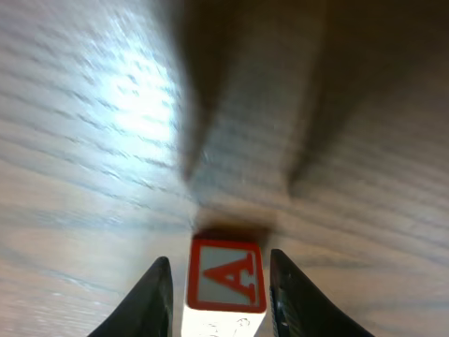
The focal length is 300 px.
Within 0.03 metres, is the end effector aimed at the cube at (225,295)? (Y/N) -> Y
